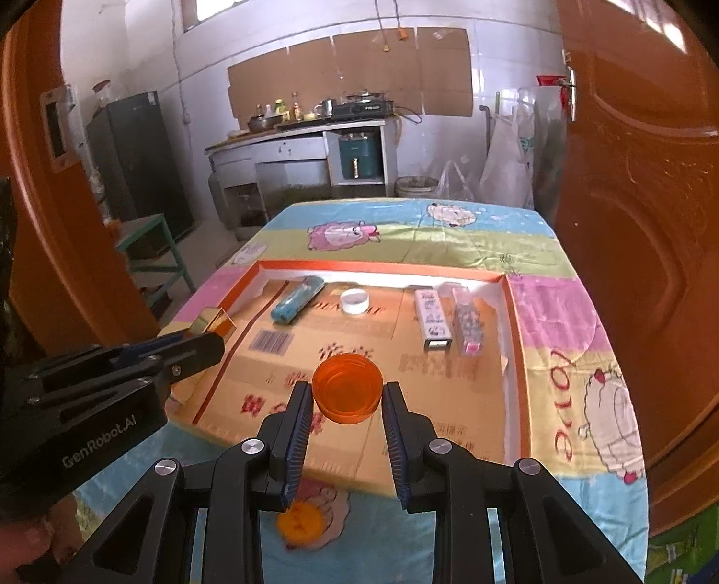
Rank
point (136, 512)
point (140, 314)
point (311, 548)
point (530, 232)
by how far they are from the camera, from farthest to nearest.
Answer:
point (530, 232) → point (140, 314) → point (311, 548) → point (136, 512)

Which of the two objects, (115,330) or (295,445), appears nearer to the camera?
(295,445)

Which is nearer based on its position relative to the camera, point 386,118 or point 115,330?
point 115,330

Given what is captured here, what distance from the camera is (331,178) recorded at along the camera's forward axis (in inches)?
65.61

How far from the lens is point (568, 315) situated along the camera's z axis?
27.4 cm

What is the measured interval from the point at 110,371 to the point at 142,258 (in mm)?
2657

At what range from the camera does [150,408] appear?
80mm

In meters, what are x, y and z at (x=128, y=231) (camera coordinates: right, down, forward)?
(-1.226, -0.354, 1.203)

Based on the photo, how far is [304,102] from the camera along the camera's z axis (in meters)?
1.806

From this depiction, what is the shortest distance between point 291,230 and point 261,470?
1.593 ft

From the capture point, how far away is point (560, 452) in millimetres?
160

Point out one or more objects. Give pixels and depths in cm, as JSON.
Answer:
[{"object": "gold box", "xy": [214, 320], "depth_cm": 15.6}]

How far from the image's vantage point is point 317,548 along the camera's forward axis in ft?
0.437

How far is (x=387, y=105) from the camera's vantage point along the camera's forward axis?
134.4cm

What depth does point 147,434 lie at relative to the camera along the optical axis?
2.99 inches

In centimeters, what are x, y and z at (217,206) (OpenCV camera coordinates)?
(-114.6, -71.7, 214.5)

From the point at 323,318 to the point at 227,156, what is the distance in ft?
6.093

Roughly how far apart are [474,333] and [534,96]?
2.042 meters
